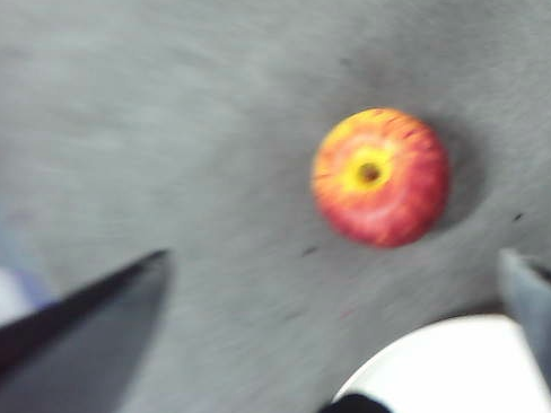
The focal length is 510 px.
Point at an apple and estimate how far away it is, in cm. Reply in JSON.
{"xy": [381, 169], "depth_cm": 24.2}
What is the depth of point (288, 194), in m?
0.31
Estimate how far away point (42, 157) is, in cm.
36.3
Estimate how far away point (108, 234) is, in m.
0.34
